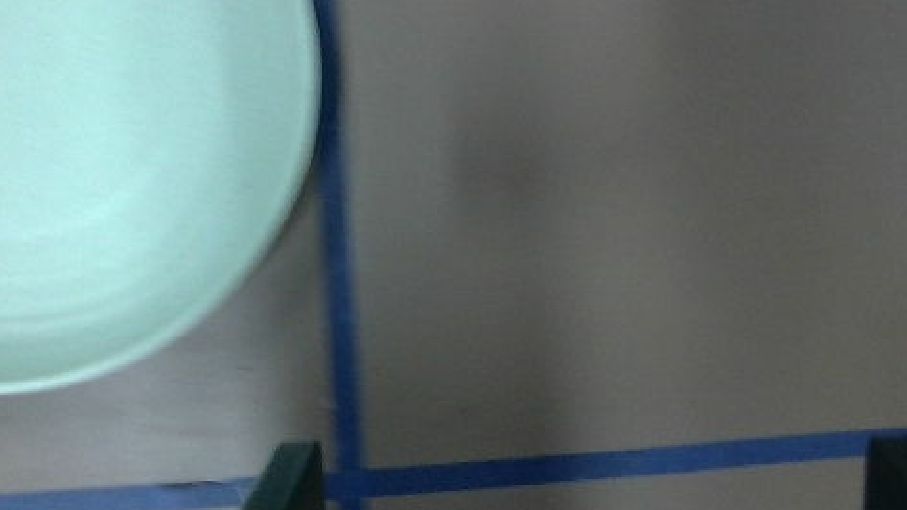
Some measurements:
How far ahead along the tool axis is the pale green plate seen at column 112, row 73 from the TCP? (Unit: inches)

Roughly 5.5 in

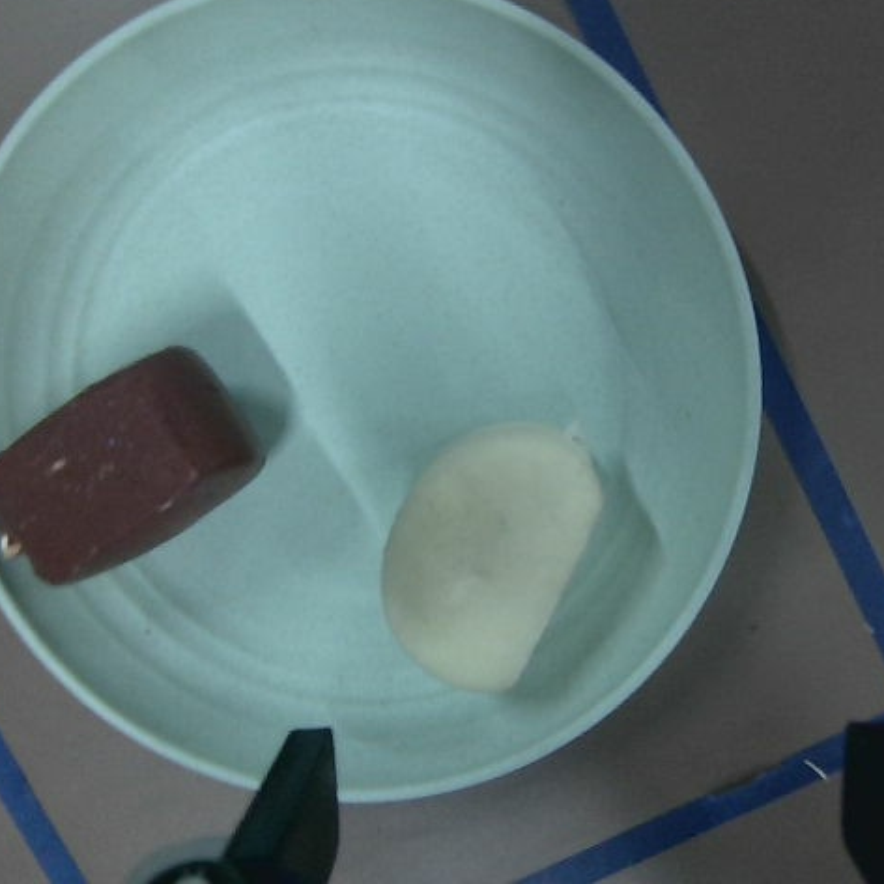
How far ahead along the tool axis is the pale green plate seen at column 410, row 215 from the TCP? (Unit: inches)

Roughly 2.3 in

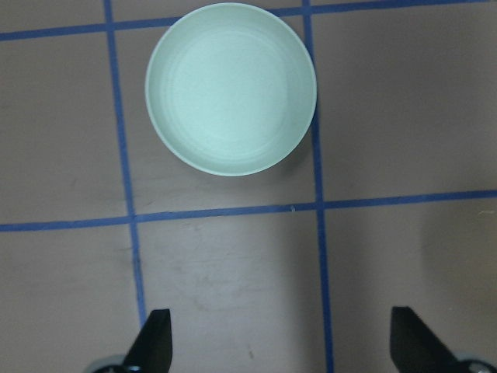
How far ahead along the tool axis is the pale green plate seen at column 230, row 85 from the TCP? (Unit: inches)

Roughly 12.0 in

